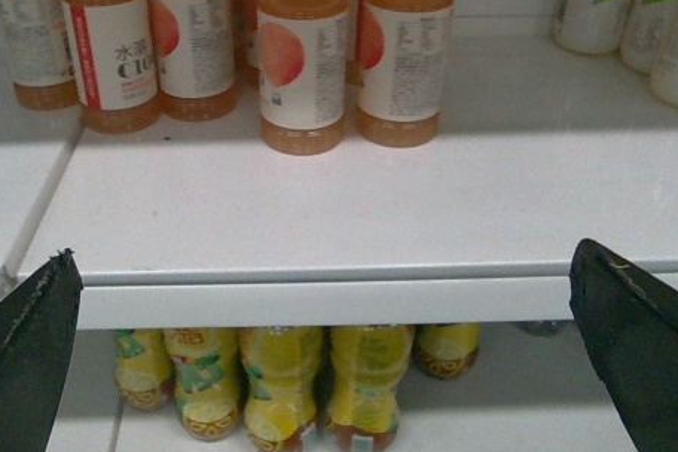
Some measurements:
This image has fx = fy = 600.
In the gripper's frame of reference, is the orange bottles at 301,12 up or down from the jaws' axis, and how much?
5.0 centimeters down.
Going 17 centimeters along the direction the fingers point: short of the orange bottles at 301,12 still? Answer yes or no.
Yes.
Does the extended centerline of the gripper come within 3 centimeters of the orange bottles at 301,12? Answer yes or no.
No.
